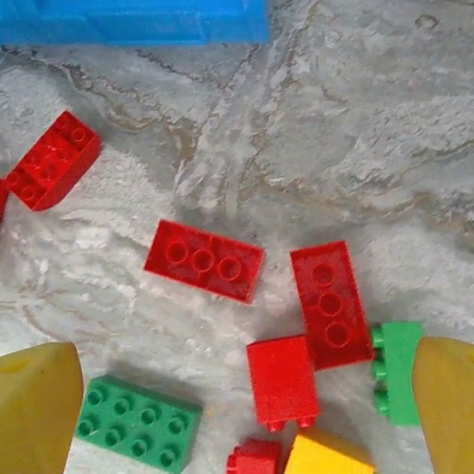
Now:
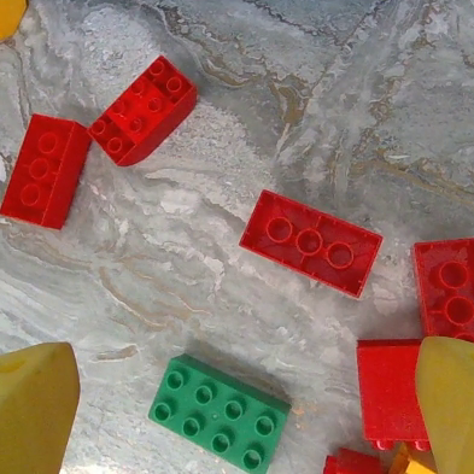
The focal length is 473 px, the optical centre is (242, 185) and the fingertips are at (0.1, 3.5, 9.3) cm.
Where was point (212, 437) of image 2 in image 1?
[131, 444]
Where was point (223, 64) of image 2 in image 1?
[124, 112]
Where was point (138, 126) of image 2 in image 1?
[48, 173]
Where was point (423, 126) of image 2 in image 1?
[295, 151]
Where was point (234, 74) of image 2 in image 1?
[134, 120]
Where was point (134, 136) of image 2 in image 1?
[45, 183]
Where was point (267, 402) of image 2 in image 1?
[178, 406]
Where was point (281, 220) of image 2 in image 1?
[178, 244]
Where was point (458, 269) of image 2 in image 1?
[327, 269]
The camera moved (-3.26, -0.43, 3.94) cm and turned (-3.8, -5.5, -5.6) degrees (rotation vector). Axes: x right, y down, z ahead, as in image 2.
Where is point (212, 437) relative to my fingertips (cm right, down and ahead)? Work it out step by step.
Match in image 1: (131, 444)
Lens distortion: small
Corrected for the turn = (131, 444) rotated by (3.8, 5.5, 5.6) degrees = (159, 391)
Shift in x = 159 - 212 = -53 px
Pixels from centre = 159 - 242 = -83 px
Depth = (focal length · move right - pixels from centre · move ahead) / shift = (473 · (-3.26) - (-83) · 3.94) / (-53) = (-1541.98 - (-327.02)) / (-53) = -1214.96 / (-53) = 22.9 cm
Right of the camera ≈ -1.5 cm
Down from the camera ≈ 12.4 cm
From the fingertips = (right, down, depth) - fingertips = (-1.5, 12.4, 22.9) - (0.1, 3.5, 9.3) = (-1.6, 8.9, 13.6) cm
Is that point where the fingertips would close? no
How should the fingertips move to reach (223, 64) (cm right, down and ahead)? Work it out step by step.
Match in image 1: (124, 112)
Lens distortion: small
Corrected for the turn = (124, 112) rotated by (3.8, 5.5, 5.6) degrees = (179, 72)
Shift in x = 179 - 223 = -44 px
Pixels from centre = 179 - 242 = -63 px
Depth = (focal length · move right - pixels from centre · move ahead) / shift = (473 · (-3.26) - (-63) · 3.94) / (-44) = (-1541.98 - (-248.22)) / (-44) = -1293.76 / (-44) = 29.4 cm
Right of the camera = (x - centre x) · depth / focal length = (223 - 242) · 29.4 / 473 = -1.2 cm
Down from the camera = (y - centre y) · depth / focal length = (64 - 185) · 29.4 / 473 = -7.5 cm
From the fingertips = (right, down, depth) - fingertips = (-1.2, -7.5, 29.4) - (0.1, 3.5, 9.3) = (-1.3, -11.0, 20.1) cm
Is that point where the fingertips would close? no
